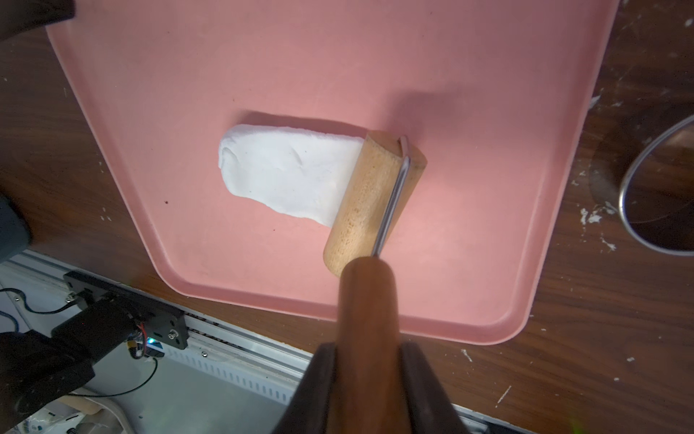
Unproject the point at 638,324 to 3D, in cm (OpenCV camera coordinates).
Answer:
(21.2, 7.4, 18.0)

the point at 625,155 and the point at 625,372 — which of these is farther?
the point at 625,372

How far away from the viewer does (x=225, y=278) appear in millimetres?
246

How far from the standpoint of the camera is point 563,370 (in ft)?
0.70

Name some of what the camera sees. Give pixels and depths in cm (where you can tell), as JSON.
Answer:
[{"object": "pink tray", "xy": [488, 112], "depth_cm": 13.9}, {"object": "roller", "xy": [369, 195], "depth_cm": 12.9}, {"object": "metal ring", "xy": [623, 195]}, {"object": "dough", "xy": [288, 173], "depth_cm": 17.2}]

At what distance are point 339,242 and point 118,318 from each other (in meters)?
0.38

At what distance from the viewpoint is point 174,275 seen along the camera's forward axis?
0.852 ft

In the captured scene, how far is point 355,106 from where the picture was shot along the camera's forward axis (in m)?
0.15

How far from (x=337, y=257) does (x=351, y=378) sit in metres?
0.08

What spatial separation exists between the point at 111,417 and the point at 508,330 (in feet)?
2.40

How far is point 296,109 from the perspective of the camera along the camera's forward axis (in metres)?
0.16

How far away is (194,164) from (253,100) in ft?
0.25

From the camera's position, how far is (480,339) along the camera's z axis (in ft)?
0.68

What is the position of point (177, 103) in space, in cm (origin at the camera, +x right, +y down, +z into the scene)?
(-12.7, -7.7, 17.6)

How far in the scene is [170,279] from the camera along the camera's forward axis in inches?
10.27

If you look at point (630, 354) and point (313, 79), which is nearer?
point (313, 79)

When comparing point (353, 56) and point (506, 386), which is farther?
point (506, 386)

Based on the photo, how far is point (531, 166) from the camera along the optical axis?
5.77 inches
